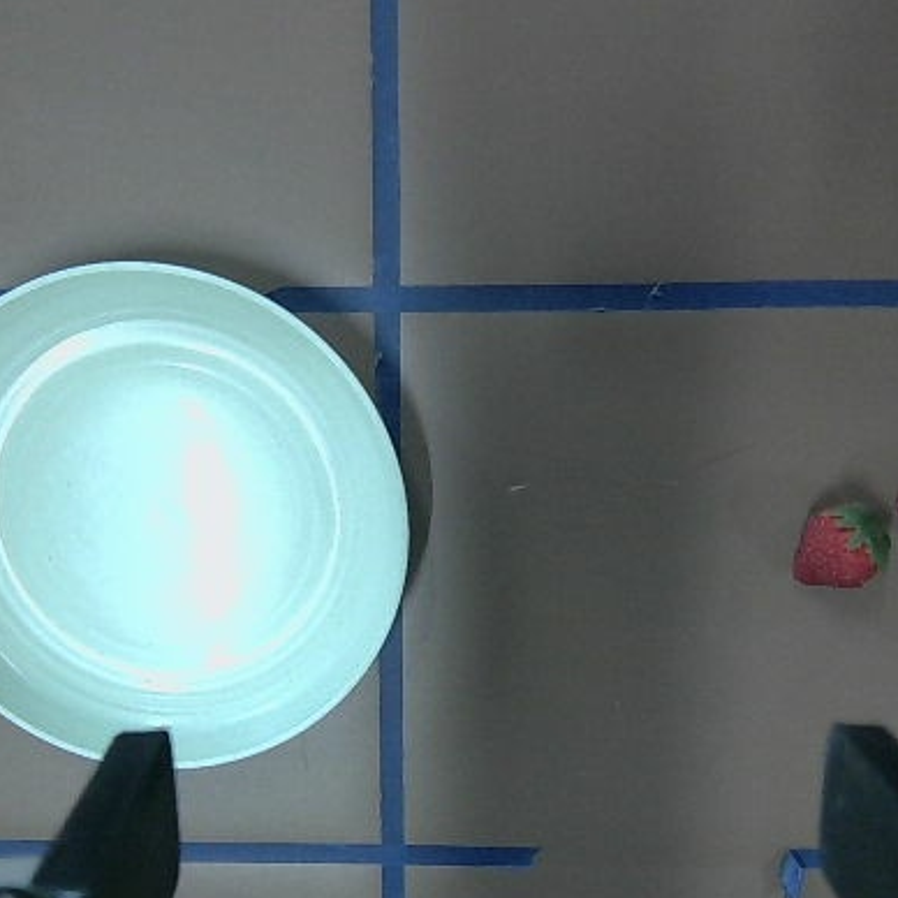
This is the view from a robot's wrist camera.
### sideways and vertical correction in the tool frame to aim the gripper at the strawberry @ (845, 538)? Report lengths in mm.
138 millimetres to the right / 25 millimetres down

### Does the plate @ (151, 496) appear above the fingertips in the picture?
Yes

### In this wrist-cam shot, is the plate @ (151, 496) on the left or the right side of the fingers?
Left

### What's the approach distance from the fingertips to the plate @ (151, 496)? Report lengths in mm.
Approximately 262 millimetres

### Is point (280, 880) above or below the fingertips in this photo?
Below

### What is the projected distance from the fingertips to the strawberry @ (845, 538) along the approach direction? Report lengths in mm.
Approximately 236 millimetres

